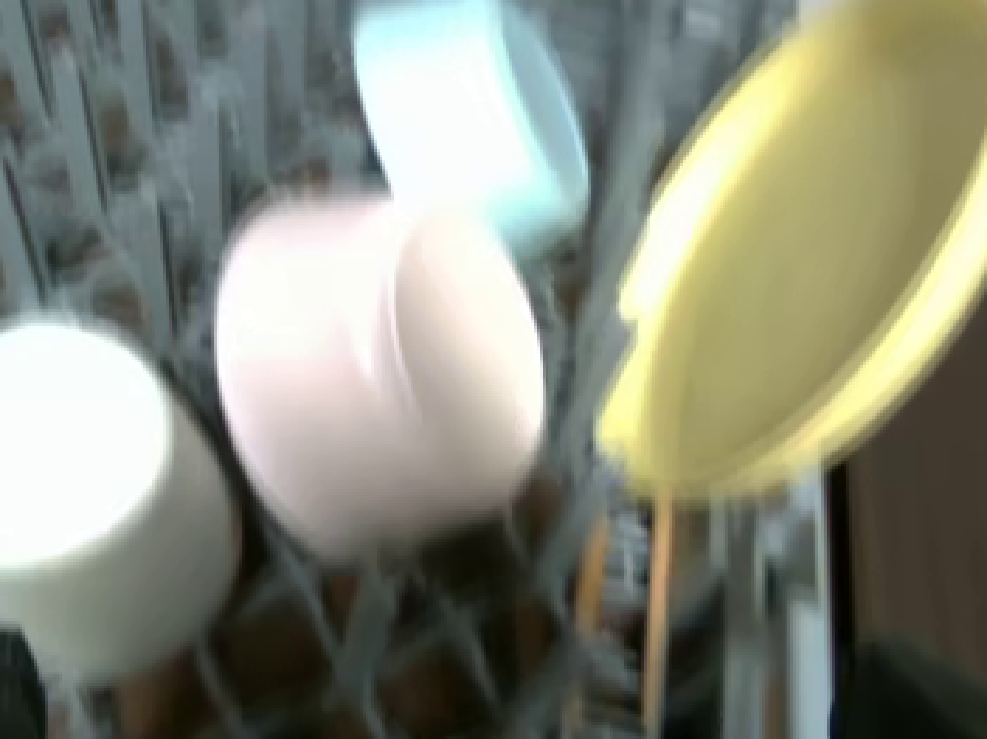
- Q: lateral offset of the light blue bowl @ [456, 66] from the end effector's fingertips.
- 1.0 cm to the right.
- I want to know the distance between the gripper fingertips and the yellow plate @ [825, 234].
- 25.7 cm.
- How far in the gripper's pointing direction does the light blue bowl lie beyond the fingertips?
- 25.5 cm.
- What's the vertical misalignment between the gripper heading and the light blue bowl, seen in the wrist cam?
- 2.6 cm up.
